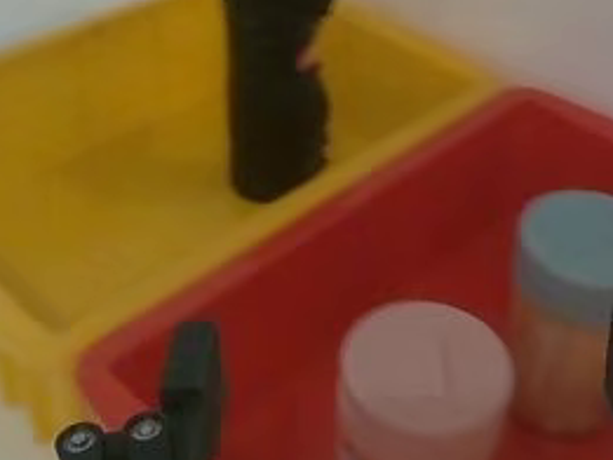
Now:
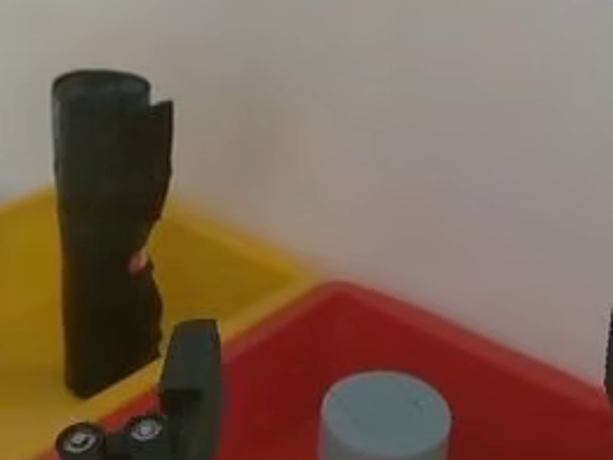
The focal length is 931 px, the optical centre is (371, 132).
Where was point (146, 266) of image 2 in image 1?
[315, 64]
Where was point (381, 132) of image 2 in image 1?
out of view
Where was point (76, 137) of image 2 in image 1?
out of view
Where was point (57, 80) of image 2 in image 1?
out of view
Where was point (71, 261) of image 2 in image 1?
[238, 58]
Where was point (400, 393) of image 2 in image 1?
[608, 217]
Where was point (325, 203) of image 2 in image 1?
out of view
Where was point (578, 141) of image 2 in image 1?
out of view
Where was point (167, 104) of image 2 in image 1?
out of view
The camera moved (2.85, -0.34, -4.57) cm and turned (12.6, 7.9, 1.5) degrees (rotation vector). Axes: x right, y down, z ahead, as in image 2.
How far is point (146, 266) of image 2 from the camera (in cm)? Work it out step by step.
Match in image 1: (315, 64)
Lens distortion: small
Without the rotation = (315, 64) rotated by (-12.6, -7.9, -1.5) degrees = (184, 274)
Disparity in x = 184 - 146 = 38 px
Pixels from centre = 184 - 371 = -187 px
Depth = (focal length * move right - pixels from centre * move ahead) / disparity = (931 * 2.85 - (-187) * (-4.57)) / 38 = (2653.35 - 854.59) / 38 = 1798.76 / 38 = 47.3 cm
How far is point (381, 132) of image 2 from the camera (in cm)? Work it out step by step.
Match in image 1: out of view, so can't triangulate
Depth by eye ≈ 46.1 cm
